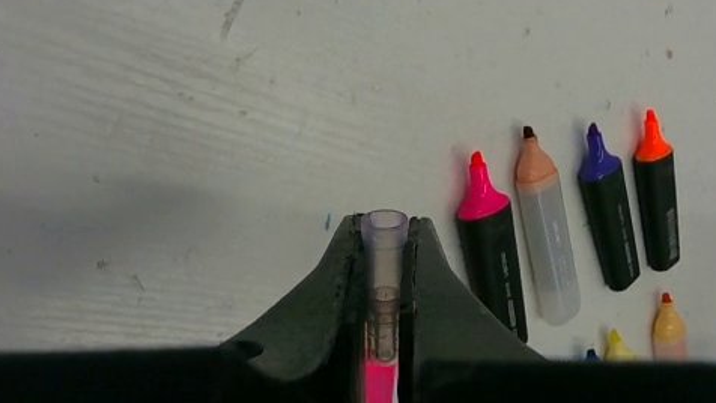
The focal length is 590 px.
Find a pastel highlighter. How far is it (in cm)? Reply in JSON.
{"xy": [536, 172], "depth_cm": 27.9}
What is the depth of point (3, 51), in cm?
16.3
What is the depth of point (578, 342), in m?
0.321
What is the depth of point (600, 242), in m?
0.320
